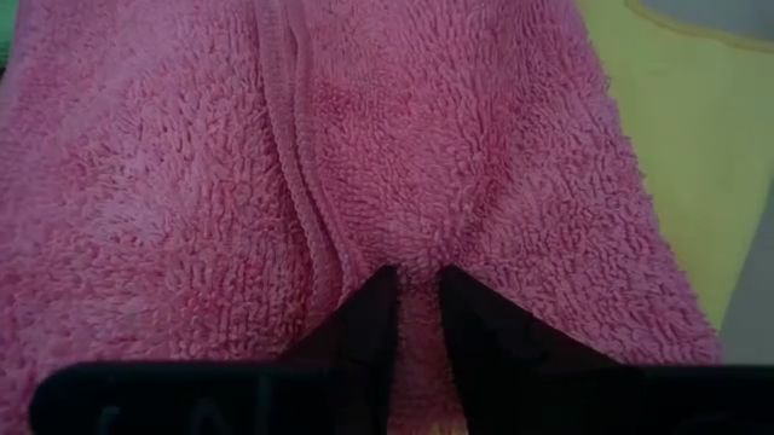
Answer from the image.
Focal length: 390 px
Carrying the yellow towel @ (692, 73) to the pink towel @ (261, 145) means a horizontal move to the left in the frame.
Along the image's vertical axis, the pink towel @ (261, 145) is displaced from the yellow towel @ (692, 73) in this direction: down.
